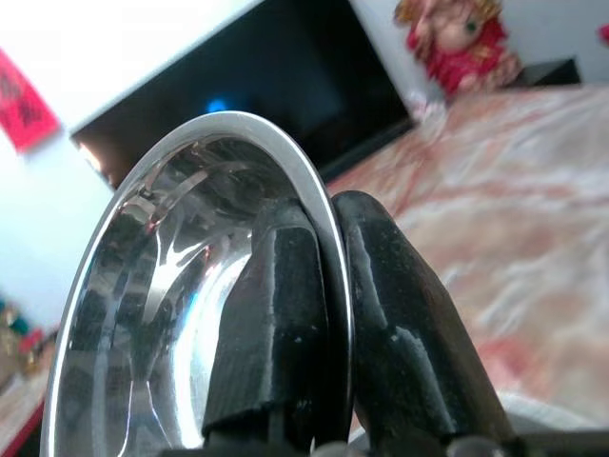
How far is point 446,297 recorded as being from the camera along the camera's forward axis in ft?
0.215

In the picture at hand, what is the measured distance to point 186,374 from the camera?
155mm

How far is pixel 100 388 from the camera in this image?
0.507ft

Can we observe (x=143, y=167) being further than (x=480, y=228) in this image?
No

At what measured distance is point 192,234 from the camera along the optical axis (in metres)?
0.161

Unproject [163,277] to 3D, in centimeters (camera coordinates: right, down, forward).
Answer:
(-6.0, 2.3, 16.5)

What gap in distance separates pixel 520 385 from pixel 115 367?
24.2 cm

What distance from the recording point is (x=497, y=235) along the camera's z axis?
0.398m

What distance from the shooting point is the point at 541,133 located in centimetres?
53.6

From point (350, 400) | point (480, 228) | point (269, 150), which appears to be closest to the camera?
point (350, 400)

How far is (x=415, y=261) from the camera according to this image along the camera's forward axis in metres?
0.066

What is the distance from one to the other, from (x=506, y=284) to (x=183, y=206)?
0.958ft

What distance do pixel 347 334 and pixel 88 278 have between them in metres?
0.137

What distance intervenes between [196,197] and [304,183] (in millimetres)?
82

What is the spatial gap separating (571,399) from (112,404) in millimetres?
244

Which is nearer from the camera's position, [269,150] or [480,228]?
[269,150]

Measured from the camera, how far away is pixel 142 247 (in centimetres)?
16.7

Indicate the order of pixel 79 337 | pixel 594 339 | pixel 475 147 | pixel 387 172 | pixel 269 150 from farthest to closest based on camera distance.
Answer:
pixel 387 172 > pixel 475 147 > pixel 594 339 > pixel 79 337 > pixel 269 150

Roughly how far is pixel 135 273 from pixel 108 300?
0.052 ft

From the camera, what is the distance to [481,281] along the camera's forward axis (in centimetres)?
35.4

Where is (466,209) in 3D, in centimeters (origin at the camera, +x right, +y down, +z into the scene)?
(20.6, -1.7, 48.1)

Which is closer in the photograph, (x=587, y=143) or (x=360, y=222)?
(x=360, y=222)

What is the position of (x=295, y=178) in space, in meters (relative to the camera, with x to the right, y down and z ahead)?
(-0.002, -0.010, 0.089)
